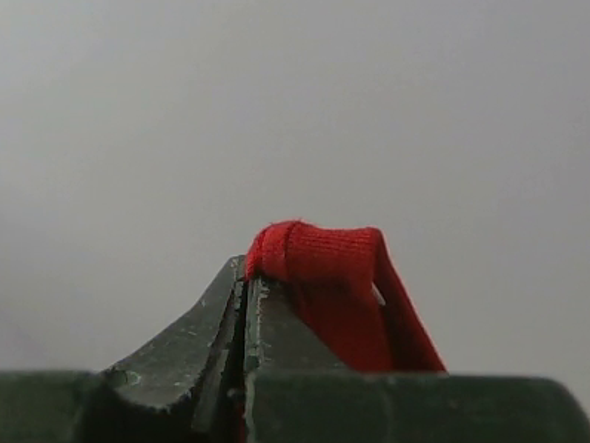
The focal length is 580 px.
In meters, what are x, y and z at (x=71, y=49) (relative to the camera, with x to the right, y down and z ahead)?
(-0.190, -0.147, 0.484)

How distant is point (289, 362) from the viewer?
84 millimetres

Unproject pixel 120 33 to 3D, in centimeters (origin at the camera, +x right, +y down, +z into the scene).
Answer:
(-14.1, -15.2, 46.0)

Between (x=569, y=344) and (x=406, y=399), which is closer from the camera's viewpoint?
(x=406, y=399)

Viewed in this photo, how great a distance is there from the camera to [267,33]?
1.386 ft

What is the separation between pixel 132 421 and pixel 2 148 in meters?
0.61

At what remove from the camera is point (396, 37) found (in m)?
0.40

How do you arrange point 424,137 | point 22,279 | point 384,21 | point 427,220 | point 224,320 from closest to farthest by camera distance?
point 224,320
point 384,21
point 424,137
point 427,220
point 22,279

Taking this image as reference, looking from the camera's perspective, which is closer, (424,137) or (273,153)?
(424,137)

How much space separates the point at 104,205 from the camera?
582 millimetres

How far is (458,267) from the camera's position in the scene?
0.50 m

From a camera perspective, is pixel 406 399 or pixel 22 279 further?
pixel 22 279

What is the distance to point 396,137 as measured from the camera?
0.44 metres

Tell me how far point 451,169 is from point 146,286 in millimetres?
360

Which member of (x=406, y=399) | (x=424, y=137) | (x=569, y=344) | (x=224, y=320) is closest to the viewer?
(x=406, y=399)

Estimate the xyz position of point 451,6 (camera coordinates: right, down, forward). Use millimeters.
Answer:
(101, -139, 374)

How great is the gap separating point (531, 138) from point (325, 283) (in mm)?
333

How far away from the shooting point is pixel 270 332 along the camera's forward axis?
96 mm

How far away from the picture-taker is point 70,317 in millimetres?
722

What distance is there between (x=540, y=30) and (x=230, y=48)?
21.6cm

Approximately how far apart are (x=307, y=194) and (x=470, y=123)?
0.483 ft

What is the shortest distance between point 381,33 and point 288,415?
39.5cm

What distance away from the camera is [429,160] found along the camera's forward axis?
44.4 centimetres
